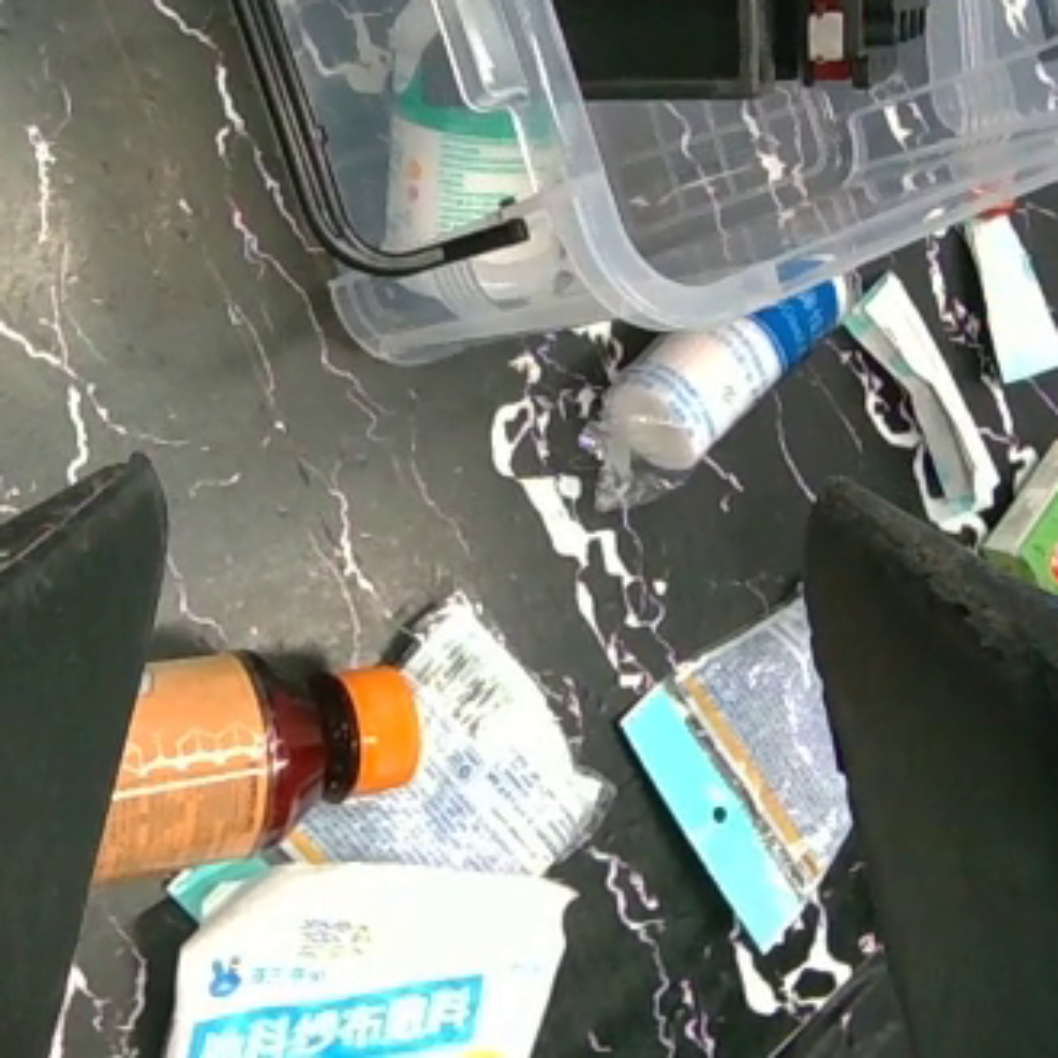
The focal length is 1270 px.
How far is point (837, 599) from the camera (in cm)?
13.2
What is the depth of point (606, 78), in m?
0.263
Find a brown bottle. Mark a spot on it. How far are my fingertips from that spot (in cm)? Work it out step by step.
Where the fingertips would meet: pixel (475, 506), depth ≈ 14.9 cm
Brown bottle: pixel (233, 754), depth ≈ 25.7 cm
Ahead = object depth − fingertip depth = 25.7 − 14.9 = 10.8 cm
Right of the fingertips ≈ -5.1 cm
Down from the fingertips ≈ 6.4 cm
Straight-line distance = √(ahead² + right² + down²) = √(10.8² + (-5.1)² + 6.4²) = 13.6 cm
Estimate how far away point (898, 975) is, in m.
0.113
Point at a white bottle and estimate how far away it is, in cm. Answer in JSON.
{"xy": [696, 384], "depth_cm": 34.9}
